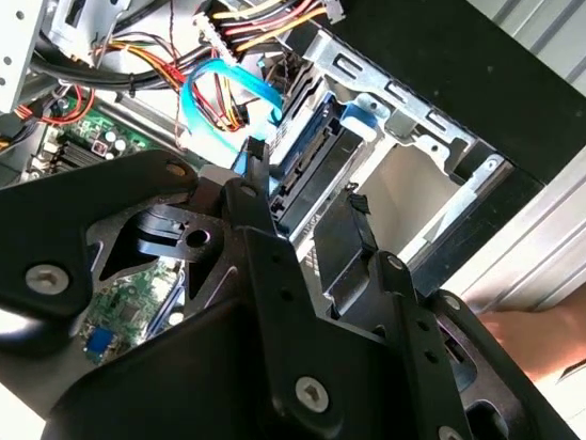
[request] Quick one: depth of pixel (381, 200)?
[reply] ~31.8 cm
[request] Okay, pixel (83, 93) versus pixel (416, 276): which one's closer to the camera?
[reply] pixel (416, 276)
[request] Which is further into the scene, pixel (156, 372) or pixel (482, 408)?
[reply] pixel (482, 408)
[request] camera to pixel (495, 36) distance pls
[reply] ~15.8 cm
